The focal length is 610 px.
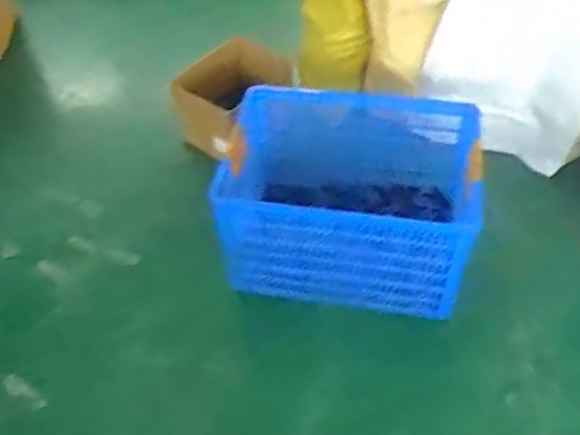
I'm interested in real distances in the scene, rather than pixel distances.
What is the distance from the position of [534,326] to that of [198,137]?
1.230m

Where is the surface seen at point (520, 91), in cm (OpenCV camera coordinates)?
(74.5, -40.8, 196.7)

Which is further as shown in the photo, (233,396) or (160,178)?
(160,178)

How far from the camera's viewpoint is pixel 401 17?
6.074ft

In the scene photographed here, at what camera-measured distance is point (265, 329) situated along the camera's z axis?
169.1 centimetres

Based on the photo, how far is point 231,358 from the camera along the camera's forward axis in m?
1.651

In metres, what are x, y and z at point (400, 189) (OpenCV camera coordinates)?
(0.360, -0.091, 1.986)

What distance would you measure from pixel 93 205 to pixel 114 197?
7.3 centimetres

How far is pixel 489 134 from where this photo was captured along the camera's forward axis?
81.60 inches

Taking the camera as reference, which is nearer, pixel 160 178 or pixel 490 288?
pixel 490 288

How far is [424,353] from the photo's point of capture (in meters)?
1.631

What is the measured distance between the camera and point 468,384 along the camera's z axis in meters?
1.577

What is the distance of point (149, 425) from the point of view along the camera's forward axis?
1.574m

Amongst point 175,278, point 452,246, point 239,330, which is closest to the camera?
point 452,246

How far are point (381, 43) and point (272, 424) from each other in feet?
4.009

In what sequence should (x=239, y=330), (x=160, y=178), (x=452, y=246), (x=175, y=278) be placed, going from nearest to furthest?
(x=452, y=246) → (x=239, y=330) → (x=175, y=278) → (x=160, y=178)

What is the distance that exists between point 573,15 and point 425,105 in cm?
52.1

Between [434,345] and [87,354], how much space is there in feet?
3.130

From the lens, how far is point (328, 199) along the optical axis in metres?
2.008

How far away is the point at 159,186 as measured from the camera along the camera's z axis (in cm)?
208.7

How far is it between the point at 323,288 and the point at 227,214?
0.342 m

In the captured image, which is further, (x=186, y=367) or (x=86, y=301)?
(x=86, y=301)

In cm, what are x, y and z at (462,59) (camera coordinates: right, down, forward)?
(56.2, -51.3, 197.4)
